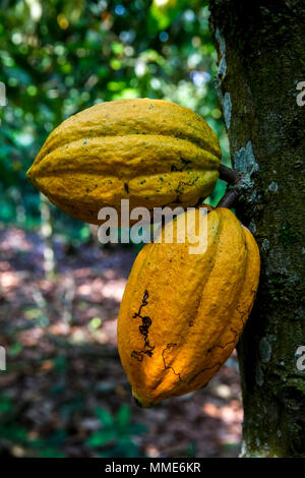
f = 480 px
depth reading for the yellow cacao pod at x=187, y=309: 389mm
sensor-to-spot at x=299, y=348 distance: 409mm
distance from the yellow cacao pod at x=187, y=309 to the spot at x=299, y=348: 105mm
